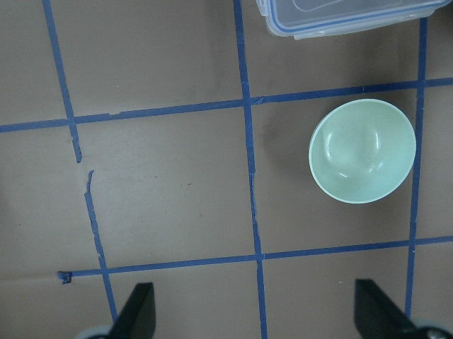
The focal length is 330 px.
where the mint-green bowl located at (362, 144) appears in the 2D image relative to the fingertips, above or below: above
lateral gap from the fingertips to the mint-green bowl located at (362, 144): 6.9 inches right
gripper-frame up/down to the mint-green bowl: 2.3 inches up
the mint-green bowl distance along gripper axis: 12.2 inches
